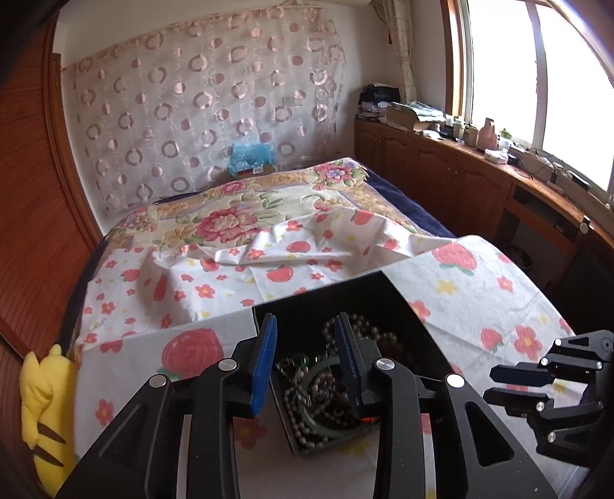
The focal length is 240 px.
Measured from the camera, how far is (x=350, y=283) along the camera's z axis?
0.214m

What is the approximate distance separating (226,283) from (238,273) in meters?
0.054

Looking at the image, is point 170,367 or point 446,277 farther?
point 446,277

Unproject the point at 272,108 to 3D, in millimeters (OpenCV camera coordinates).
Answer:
(-276, -1228, 1601)

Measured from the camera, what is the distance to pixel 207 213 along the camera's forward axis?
1038 millimetres

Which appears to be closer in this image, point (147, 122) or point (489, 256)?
point (489, 256)

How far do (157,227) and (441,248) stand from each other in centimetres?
111.9

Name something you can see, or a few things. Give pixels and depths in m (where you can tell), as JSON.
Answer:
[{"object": "yellow plush toy", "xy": [42, 403]}, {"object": "floral cover", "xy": [237, 222], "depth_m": 0.952}, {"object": "green-stone chain", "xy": [297, 362]}, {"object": "wooden cabinet", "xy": [441, 184], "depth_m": 1.277}]

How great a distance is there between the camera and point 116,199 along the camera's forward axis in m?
1.466

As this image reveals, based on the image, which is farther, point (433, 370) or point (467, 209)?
point (467, 209)

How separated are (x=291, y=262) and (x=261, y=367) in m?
0.649

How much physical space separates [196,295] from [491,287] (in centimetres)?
61.1

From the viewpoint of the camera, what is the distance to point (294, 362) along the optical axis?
20.6cm

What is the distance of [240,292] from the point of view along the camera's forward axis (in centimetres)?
62.1

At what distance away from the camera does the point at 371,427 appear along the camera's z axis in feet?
0.393

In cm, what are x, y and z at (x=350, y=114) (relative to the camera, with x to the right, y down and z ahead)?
(39.7, -133.4, 182.9)

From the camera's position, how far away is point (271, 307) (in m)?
0.199

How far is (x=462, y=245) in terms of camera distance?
333mm
